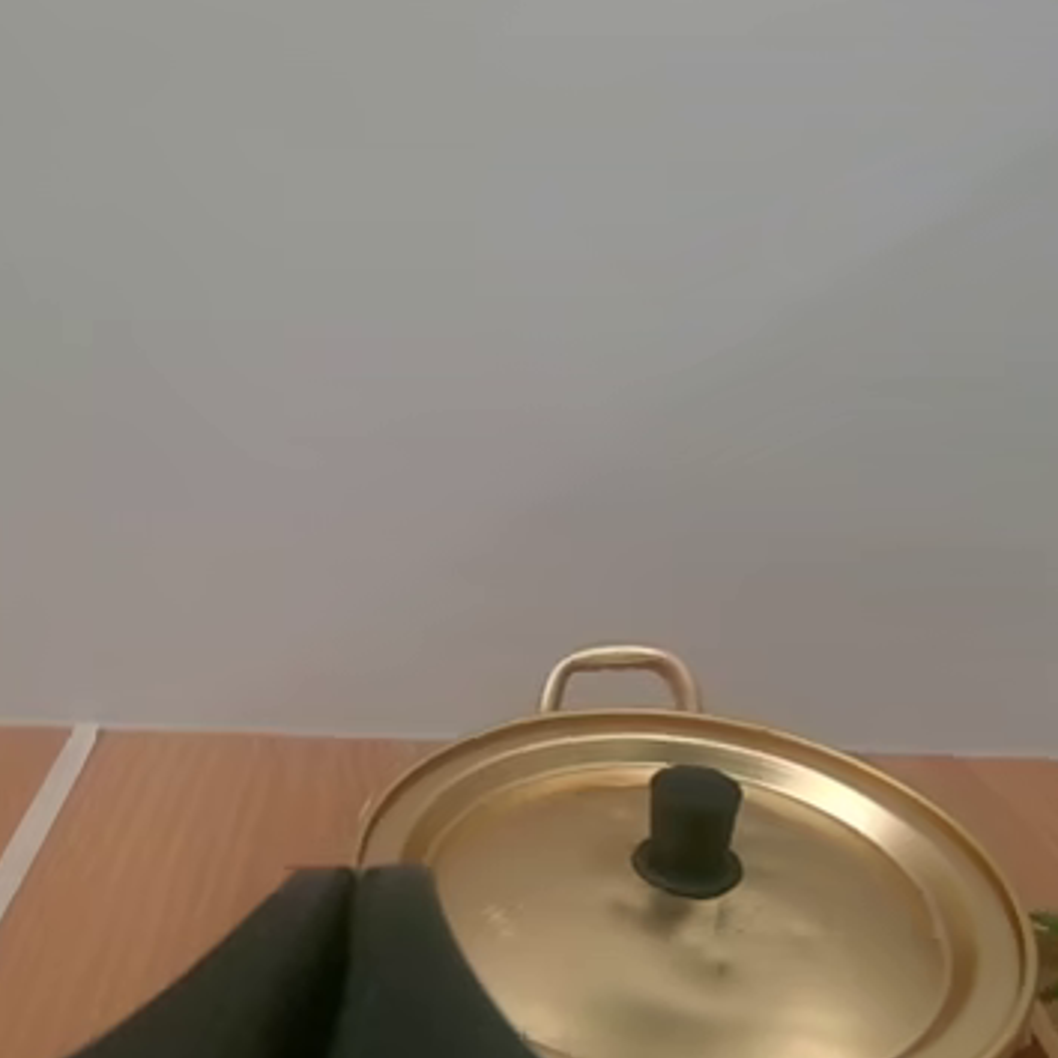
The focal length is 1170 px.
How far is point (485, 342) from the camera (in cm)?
43.9
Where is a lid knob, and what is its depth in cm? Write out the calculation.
Location: (691, 862)
Endpoints: (687, 766), (687, 895)
Size in pixels = 895 − 766 = 129 px
True size ≈ 3.2 cm
Depth = focal length × true size / size in pixels = 1170 × 3.2 / 129 = 29.0 cm
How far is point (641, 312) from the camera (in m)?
0.436
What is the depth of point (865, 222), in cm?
42.5
